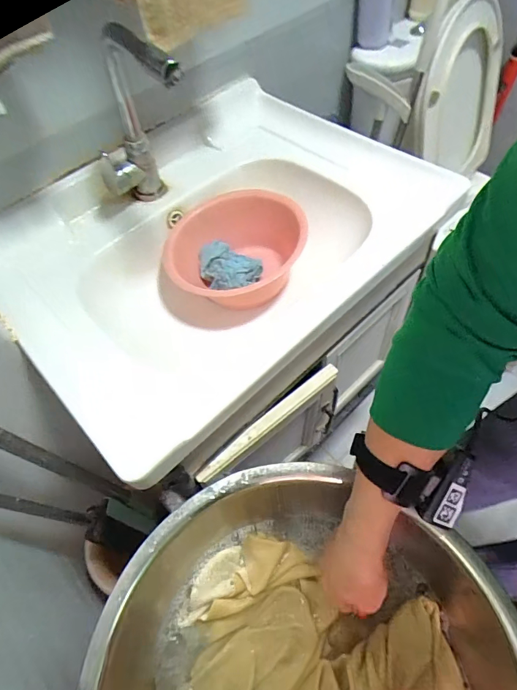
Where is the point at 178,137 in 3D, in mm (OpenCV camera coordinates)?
(-138, -357, 702)

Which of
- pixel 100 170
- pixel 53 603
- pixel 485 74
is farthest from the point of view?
pixel 485 74

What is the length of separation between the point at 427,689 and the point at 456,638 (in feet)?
0.181

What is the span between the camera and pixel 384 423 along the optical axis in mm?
319

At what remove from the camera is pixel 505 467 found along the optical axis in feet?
1.965

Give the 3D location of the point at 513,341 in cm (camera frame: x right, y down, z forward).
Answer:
(16.7, -0.2, 26.7)

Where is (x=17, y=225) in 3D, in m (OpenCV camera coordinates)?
(-0.354, -0.176, 0.599)

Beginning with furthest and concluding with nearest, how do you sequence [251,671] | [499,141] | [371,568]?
[499,141] > [251,671] > [371,568]

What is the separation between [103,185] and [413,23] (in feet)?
2.971

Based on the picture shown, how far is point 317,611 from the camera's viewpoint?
43.8cm

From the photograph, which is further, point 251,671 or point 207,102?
point 207,102

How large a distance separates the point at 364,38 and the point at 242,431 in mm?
866

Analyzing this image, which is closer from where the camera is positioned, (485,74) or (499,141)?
(485,74)

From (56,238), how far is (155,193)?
0.558 feet

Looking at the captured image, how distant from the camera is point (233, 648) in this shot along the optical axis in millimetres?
422

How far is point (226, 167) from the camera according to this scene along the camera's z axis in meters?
0.775

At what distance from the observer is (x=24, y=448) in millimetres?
520

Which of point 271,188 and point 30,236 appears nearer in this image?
point 30,236

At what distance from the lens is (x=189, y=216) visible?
0.685 meters

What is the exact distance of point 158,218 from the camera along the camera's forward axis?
67.2 centimetres

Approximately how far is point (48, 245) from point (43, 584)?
0.553 meters

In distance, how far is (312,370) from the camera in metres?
0.590

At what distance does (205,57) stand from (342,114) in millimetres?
336
